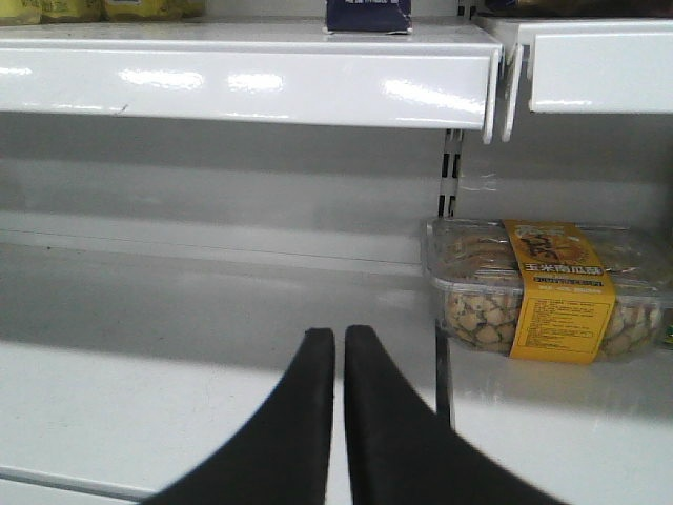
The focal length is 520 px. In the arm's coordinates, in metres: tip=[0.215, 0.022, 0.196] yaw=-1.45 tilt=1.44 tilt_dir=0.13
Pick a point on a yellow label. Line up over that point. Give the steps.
Yellow label: at (547, 290)
Where the gripper would land: below the picture
Gap right in the picture ≈ 0.178 m
Gap up in the picture ≈ 0.271 m
Picture right, in the arm's axes = (cos(yaw), sin(yaw)) = (cos(-1.45), sin(-1.45)) = (0.121, -0.993)
Picture up, in the arm's axes = (-sin(yaw), cos(yaw)) = (0.993, 0.121)
Move = gap right · picture right + gap up · picture up = 0.178 · (0.121, -0.993) + 0.271 · (0.993, 0.121) = (0.291, -0.144) m
Target = tip + move = (0.215, 0.022) + (0.291, -0.144) = (0.506, -0.122) m
Distance to move = √(0.291² + (-0.144)²) = 0.325 m
Lined up before the move (within 0.02 m)? 0.325 ≥ 0.02, so no
